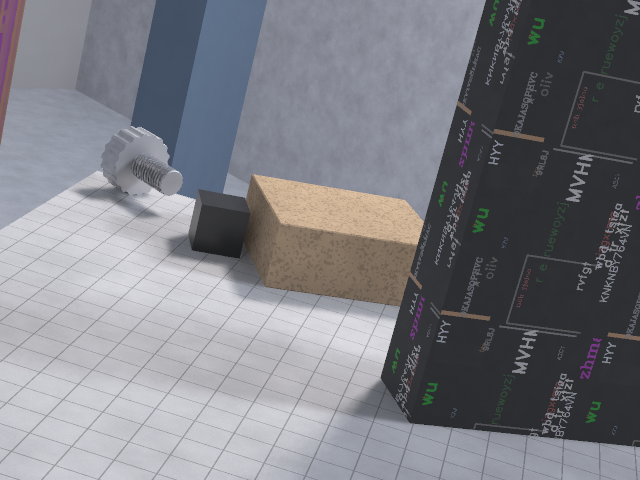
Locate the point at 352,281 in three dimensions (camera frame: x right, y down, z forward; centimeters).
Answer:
(2.1, 2.7, 89.3)

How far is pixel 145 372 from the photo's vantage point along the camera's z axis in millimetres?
715

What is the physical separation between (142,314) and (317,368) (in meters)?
0.107

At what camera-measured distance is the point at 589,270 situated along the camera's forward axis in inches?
28.66

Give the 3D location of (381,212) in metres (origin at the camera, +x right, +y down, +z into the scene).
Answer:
(0.043, -0.019, 0.946)

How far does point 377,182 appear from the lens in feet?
12.599

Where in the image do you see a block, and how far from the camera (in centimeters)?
(218, 224), 91.0 centimeters

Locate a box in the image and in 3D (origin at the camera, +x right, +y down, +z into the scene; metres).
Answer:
[330,240], at (0.007, 0.000, 0.879)

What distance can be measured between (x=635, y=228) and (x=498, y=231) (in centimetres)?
7.9

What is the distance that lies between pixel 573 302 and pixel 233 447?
8.09 inches

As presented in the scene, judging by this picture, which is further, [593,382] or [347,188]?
[347,188]

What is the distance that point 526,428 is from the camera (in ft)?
2.476

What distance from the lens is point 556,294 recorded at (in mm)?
728

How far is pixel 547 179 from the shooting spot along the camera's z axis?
2.301ft

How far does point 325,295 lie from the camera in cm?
89.2

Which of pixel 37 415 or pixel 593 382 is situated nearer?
pixel 37 415

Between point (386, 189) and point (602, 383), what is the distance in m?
3.069

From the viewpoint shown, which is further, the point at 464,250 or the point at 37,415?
the point at 464,250

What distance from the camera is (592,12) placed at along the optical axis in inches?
26.53
